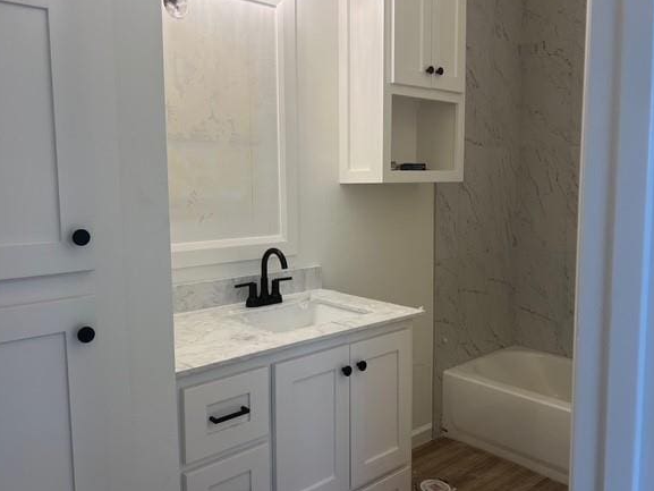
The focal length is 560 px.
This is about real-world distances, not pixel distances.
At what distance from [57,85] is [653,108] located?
1048 mm

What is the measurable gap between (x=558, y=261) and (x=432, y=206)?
964 millimetres

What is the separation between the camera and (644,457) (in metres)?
0.48

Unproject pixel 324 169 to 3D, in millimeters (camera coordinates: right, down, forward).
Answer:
(-10, -335, 2476)

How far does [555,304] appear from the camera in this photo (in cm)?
341

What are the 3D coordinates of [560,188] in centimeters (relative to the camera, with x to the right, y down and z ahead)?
(138, -33, 334)

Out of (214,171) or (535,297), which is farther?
(535,297)

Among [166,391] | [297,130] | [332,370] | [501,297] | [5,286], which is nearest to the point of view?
[5,286]

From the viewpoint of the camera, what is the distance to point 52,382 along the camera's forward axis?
1.15 m

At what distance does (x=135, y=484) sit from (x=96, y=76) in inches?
36.2

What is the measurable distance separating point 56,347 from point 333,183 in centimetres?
157

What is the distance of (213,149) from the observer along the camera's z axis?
2.11m

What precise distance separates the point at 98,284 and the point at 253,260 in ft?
3.55

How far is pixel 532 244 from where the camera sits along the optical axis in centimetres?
347

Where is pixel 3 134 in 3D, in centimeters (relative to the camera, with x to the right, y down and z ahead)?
(-61, -21, 105)

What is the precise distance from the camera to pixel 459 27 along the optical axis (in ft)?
8.39

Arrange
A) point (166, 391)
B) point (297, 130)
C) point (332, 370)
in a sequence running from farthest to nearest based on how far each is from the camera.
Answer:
point (297, 130)
point (332, 370)
point (166, 391)

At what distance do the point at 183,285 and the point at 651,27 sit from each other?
180cm

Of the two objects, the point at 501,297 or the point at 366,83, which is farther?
the point at 501,297

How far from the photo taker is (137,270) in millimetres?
1272

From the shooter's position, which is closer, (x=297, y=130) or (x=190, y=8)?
(x=190, y=8)

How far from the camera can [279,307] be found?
2.20 meters

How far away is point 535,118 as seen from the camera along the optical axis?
3.42 m
